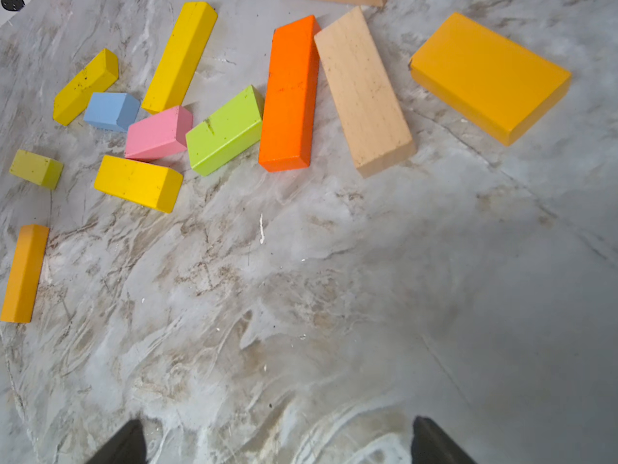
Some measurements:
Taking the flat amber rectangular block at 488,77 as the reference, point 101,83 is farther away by 16.5 centimeters.
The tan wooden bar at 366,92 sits 17.7 centimeters from the camera.
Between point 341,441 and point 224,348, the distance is 8.3 centimeters.
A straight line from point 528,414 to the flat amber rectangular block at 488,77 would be 13.0 centimeters long.
